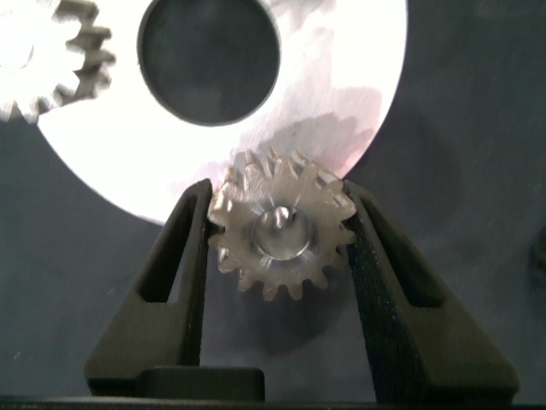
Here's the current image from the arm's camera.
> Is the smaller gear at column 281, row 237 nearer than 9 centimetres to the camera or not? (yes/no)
no
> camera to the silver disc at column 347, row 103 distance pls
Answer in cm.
around 14.1 centimetres
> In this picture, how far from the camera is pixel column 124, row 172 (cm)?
around 14.4 centimetres
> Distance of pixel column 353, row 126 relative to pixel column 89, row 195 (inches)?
around 4.4 inches
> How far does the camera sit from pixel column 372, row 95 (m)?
around 0.141 metres
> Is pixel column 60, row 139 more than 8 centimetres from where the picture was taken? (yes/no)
yes
